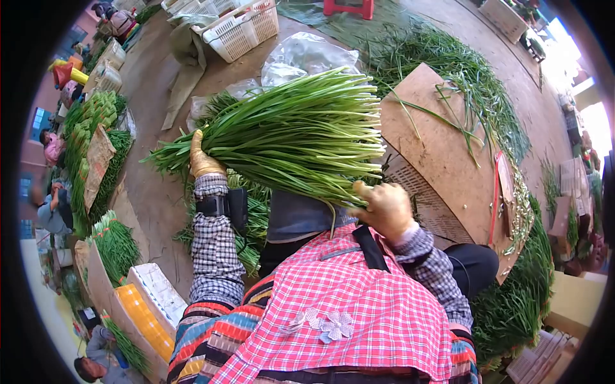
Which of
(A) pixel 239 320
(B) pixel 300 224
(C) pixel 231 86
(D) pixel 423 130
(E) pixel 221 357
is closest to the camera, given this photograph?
(E) pixel 221 357

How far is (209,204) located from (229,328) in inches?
9.31

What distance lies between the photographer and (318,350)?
0.490ft

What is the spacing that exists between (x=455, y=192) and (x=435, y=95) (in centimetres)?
30.3

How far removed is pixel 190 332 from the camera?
147 millimetres

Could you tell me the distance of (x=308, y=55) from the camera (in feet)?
2.837

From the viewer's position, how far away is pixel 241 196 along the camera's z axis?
1.124 ft

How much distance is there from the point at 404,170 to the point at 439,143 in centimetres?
14.8

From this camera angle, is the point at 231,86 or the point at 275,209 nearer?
the point at 275,209

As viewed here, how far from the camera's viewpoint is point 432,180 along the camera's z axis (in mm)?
451

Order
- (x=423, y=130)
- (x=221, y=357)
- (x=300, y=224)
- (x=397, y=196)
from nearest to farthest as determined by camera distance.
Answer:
(x=221, y=357) → (x=397, y=196) → (x=300, y=224) → (x=423, y=130)

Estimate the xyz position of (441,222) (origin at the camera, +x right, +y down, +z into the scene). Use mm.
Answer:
(434, 80, 585)

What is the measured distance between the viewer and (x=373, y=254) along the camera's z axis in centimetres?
30.9

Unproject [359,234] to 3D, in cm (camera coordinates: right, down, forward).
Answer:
(7.8, 6.5, 35.6)

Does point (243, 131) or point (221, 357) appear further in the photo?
point (243, 131)

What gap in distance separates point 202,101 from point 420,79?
3.369ft

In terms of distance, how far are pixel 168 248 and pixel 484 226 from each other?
4.817 feet

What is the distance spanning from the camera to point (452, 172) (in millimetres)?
445

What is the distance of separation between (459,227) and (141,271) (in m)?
1.485

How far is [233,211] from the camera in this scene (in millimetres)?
345

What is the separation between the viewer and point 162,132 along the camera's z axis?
0.895 metres

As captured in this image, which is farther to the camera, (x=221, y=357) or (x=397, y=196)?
(x=397, y=196)

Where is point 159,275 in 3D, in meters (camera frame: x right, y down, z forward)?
(-0.944, 0.450, 0.827)
